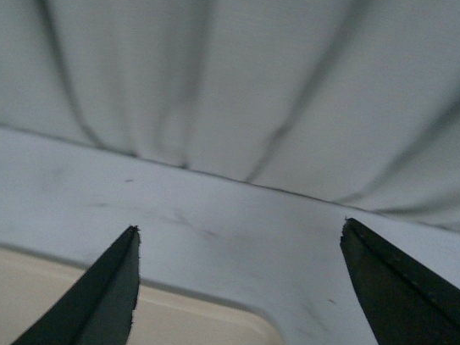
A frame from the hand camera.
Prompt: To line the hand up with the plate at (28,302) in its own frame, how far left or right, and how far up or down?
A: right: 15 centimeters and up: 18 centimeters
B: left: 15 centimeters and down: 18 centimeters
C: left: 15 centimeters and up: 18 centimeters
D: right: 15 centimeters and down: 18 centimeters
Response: B

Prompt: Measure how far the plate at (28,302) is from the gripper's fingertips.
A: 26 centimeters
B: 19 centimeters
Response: A

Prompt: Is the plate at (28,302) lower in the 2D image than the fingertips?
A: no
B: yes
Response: B

